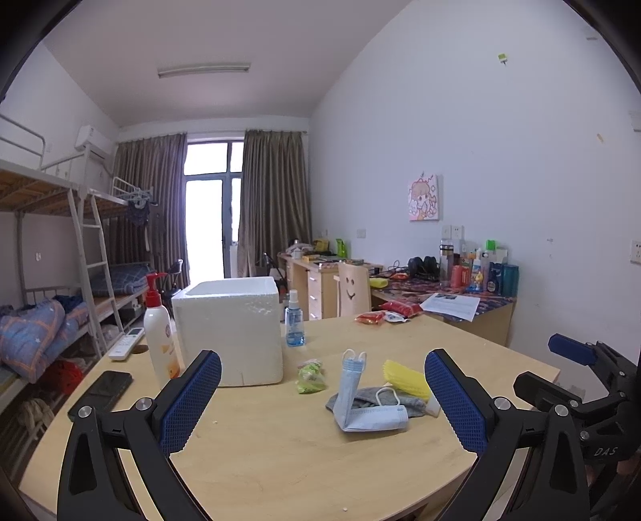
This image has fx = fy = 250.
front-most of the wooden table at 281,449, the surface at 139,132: The wooden table at 281,449
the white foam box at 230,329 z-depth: 14 inches
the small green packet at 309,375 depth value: 15 inches
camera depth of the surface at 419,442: 10 inches
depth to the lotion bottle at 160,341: 13 inches
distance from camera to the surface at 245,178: 136 inches
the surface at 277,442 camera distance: 10 inches
